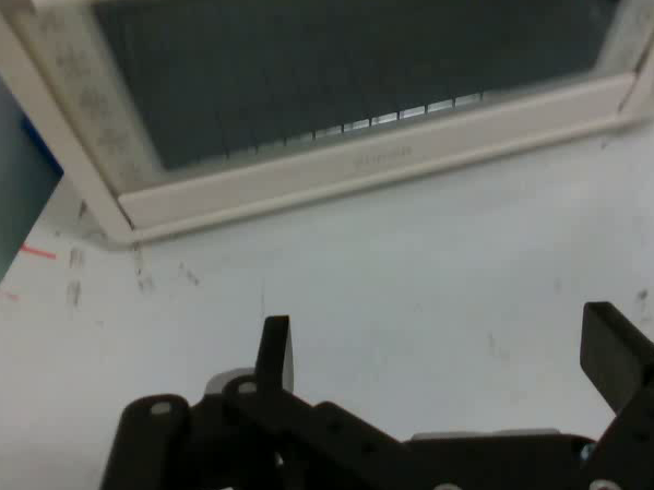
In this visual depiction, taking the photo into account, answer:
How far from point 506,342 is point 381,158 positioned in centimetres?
16.1

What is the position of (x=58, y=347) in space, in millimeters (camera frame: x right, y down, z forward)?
(-197, 75, 488)

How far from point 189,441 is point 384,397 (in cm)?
33.7

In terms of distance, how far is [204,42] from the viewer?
0.377m

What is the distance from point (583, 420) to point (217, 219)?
0.292m

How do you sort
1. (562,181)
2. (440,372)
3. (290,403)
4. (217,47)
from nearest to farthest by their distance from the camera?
1. (290,403)
2. (217,47)
3. (440,372)
4. (562,181)

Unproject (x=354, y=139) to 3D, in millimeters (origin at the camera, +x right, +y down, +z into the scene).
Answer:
(20, -76, 474)

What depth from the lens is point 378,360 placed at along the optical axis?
46.4 centimetres

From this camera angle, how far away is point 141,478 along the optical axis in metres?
0.106

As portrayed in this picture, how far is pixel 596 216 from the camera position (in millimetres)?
511

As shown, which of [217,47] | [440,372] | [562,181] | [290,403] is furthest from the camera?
[562,181]

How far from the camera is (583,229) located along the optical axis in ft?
1.662

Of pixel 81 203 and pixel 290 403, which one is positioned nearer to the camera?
pixel 290 403

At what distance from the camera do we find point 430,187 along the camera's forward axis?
1.769 feet

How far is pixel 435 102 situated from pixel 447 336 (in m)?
0.167

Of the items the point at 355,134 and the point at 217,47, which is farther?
the point at 355,134

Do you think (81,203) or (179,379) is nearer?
(179,379)

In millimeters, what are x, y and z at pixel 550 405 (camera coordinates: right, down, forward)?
(148, 107, 440)

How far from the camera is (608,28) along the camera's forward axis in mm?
445

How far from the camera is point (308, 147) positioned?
47.1 centimetres

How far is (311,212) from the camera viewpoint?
21.05 inches

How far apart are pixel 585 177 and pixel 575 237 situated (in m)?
0.058

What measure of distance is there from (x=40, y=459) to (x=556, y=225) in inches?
15.97
